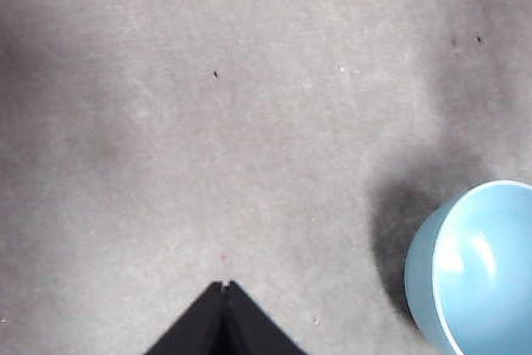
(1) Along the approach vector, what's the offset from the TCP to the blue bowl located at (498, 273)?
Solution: 219 millimetres
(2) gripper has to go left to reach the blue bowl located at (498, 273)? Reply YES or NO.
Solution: NO
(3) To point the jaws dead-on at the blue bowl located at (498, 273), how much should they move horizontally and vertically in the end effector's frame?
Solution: right by 180 millimetres / down by 110 millimetres
